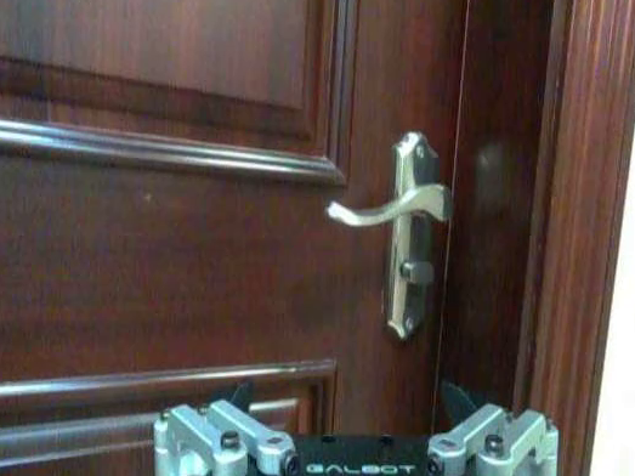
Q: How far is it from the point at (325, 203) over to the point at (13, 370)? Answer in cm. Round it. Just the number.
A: 25
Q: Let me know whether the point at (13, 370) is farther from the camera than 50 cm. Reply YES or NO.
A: NO
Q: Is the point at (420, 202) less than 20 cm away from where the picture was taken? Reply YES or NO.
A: NO
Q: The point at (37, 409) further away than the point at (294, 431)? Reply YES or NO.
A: NO
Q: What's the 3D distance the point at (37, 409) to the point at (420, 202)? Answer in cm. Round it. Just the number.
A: 32
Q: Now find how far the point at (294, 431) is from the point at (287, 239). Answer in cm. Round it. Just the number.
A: 14
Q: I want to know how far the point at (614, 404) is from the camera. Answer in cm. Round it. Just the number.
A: 36
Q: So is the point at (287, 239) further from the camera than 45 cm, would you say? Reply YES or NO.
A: NO
